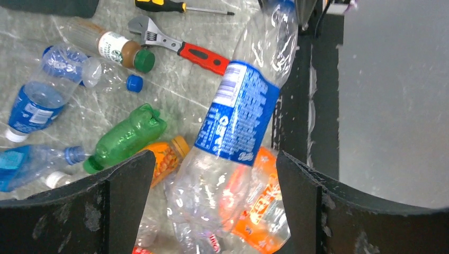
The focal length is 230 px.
If the robot's rightward approach in the camera view was meant to end in line with the orange bottle located at x=170, y=152, which error did it make, overshot or stopped short?
Answer:
overshot
From the camera's view, if a tape measure were pulled out from the green bottle located at x=139, y=129 to reach the gripper, which way would it extend, left or right?
Answer:
right
